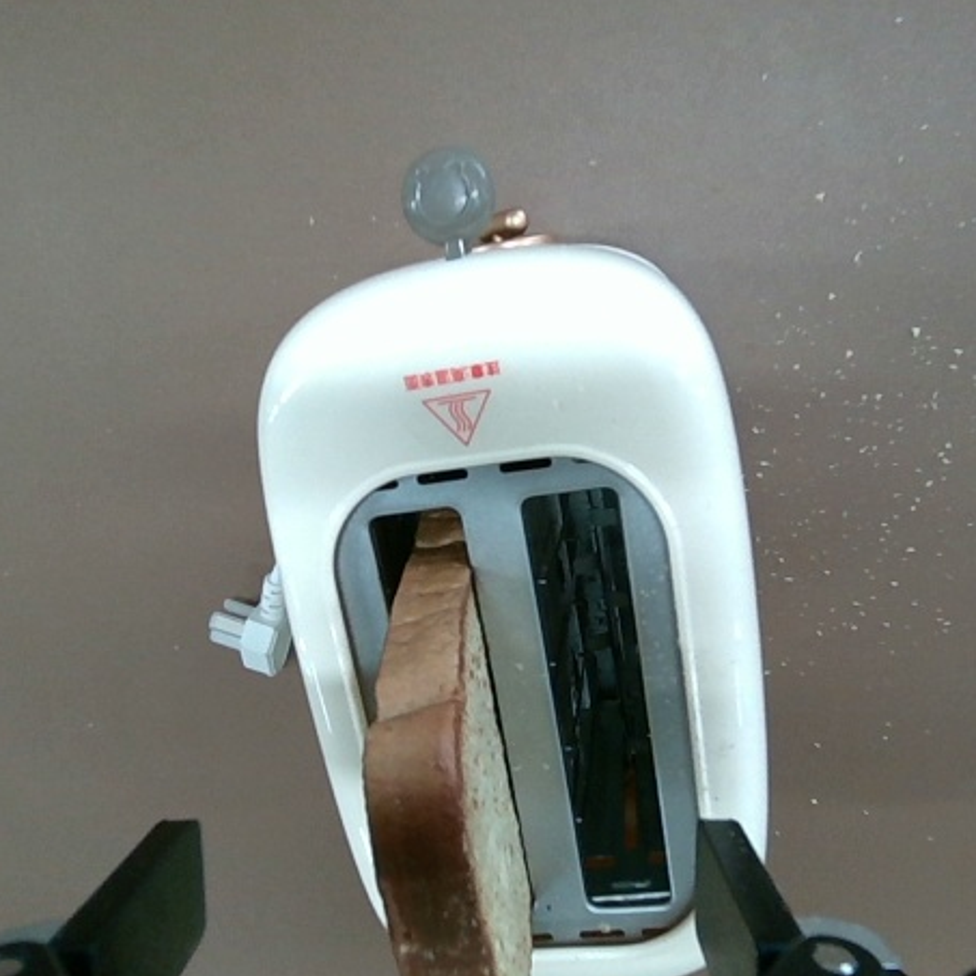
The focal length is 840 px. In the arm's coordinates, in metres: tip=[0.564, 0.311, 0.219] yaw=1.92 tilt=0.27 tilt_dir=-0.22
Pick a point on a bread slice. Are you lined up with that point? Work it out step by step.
Bread slice: at (442, 815)
Going straight down, the gripper lands at: (452, 837)
Error right in the image ≈ -0.001 m
Error up in the image ≈ 0.005 m
Image right, in the arm's axes = (cos(yaw), sin(yaw)) = (cos(1.92), sin(1.92)) = (-0.342, 0.940)
Image up, in the arm's axes = (-sin(yaw), cos(yaw)) = (-0.940, -0.342)
Move = error right × image right + error up × image up = -0.001 × (-0.342, 0.940) + 0.005 × (-0.940, -0.342) = (-0.004, -0.003) m
Target = tip + move = (0.564, 0.311) + (-0.004, -0.003) = (0.560, 0.308) m
Length of the move = √((-0.004)² + (-0.003)²) = 0.005 m
Lined up (within 0.02 m)? 0.005 < 0.02, so yes
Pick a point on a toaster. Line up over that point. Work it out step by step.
Toaster: at (528, 388)
Going straight down, the gripper lands at: (452, 837)
Error right in the image ≈ 0.008 m
Error up in the image ≈ 0.077 m
Image right, in the arm's axes = (cos(yaw), sin(yaw)) = (cos(1.92), sin(1.92)) = (-0.342, 0.940)
Image up, in the arm's axes = (-sin(yaw), cos(yaw)) = (-0.940, -0.342)
Move = error right × image right + error up × image up = 0.008 × (-0.342, 0.940) + 0.077 × (-0.940, -0.342) = (-0.075, -0.019) m
Target = tip + move = (0.564, 0.311) + (-0.075, -0.019) = (0.489, 0.292) m
Length of the move = √((-0.075)² + (-0.019)²) = 0.077 m
Lined up to begin with (within 0.02 m)? 0.077 ≥ 0.02, so no
